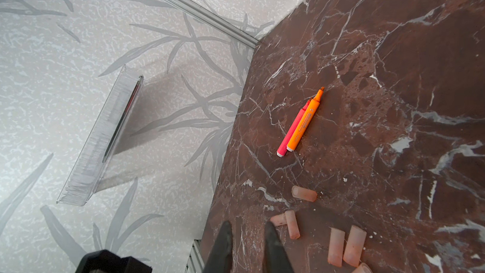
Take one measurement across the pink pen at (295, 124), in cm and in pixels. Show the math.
Actual size ≈ 12.0 cm
Edge pixels: (278, 156), (310, 99)
Size in the image = √((310 − 278)² + (156 − 99)²) = 65 px
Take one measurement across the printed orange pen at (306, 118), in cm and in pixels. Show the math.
Actual size ≈ 12.4 cm
Edge pixels: (289, 151), (323, 87)
Size in the image = √((323 − 289)² + (151 − 87)²) = 72 px
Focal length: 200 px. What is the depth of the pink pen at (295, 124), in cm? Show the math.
Distance from the camera = focal length × actual size / size in the image = 200 × 12.0 / 65 = 36.9 cm
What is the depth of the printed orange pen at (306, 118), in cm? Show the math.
Distance from the camera = focal length × actual size / size in the image = 200 × 12.4 / 72 = 34.4 cm
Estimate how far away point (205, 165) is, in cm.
74.0
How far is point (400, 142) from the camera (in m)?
0.225
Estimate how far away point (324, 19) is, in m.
0.433
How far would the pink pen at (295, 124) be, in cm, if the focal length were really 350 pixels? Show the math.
Distance from the camera = focal length × actual size / size in the image = 350 × 12.0 / 65 = 64.6 cm
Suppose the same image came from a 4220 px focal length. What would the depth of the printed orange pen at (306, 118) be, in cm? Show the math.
Distance from the camera = focal length × actual size / size in the image = 4220 × 12.4 / 72 = 726.8 cm
